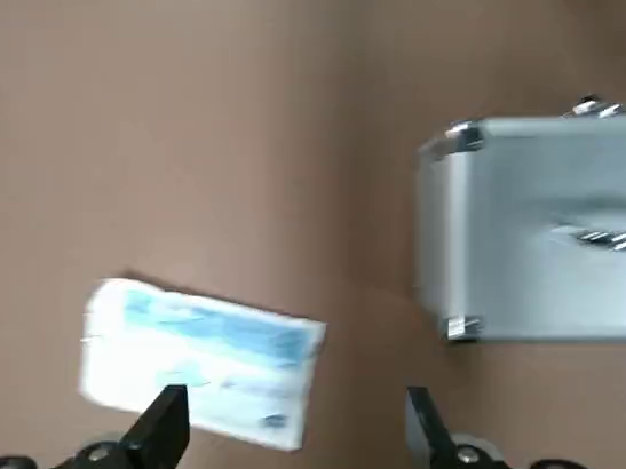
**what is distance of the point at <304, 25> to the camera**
Somewhere near 17.8 inches.

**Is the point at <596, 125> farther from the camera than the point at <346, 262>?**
nope

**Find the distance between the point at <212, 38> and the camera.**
18.0 inches from the camera.

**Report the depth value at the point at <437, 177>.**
Estimated at 14.8 inches.

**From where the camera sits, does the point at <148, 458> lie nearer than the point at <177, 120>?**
yep

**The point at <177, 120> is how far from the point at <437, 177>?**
Straight line: 10.5 inches.

